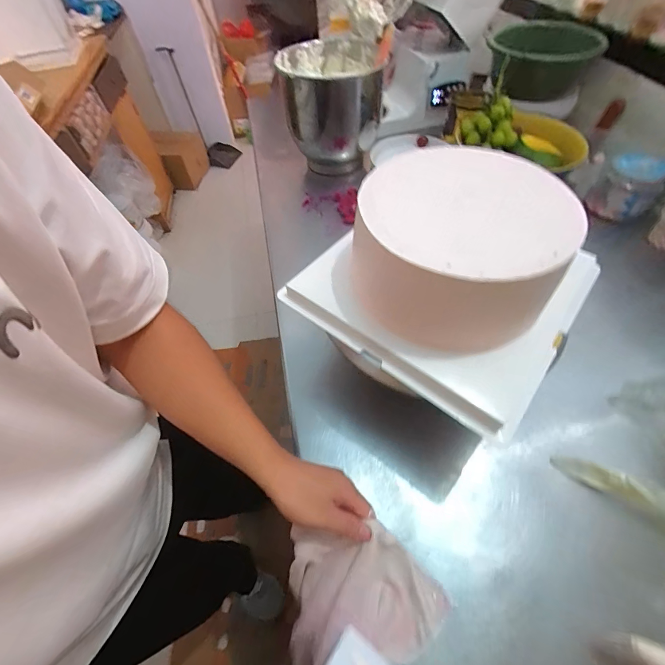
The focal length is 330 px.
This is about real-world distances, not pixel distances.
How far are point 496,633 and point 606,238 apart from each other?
2.239 ft

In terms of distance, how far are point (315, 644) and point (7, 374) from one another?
36.3 cm

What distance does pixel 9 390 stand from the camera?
0.182 meters

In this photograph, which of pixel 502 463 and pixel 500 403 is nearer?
pixel 500 403

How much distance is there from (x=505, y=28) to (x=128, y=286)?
40.96 inches

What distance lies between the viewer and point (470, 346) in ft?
1.030

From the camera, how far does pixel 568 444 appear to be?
0.413m

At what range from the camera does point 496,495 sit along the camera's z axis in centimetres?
38.5

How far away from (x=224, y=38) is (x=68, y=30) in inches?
39.00

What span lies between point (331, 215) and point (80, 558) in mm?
645

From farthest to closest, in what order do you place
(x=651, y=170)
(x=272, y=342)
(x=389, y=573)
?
1. (x=272, y=342)
2. (x=651, y=170)
3. (x=389, y=573)

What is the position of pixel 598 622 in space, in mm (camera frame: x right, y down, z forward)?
(262, 285, 322)

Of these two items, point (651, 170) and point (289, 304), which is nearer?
point (289, 304)

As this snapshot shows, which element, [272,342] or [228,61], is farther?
[228,61]

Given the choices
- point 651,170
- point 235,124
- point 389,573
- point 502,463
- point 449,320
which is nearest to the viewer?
point 449,320

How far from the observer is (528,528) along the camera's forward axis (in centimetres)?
37.0

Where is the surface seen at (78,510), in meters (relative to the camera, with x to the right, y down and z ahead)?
(-0.182, 0.128, 0.235)

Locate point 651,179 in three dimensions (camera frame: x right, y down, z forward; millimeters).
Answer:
(592, -285, 608)

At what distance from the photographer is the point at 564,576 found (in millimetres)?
345

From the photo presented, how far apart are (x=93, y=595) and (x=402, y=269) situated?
0.367 meters

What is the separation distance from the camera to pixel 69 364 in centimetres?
21.3

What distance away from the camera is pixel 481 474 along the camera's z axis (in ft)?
1.290

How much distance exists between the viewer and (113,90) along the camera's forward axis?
1380mm
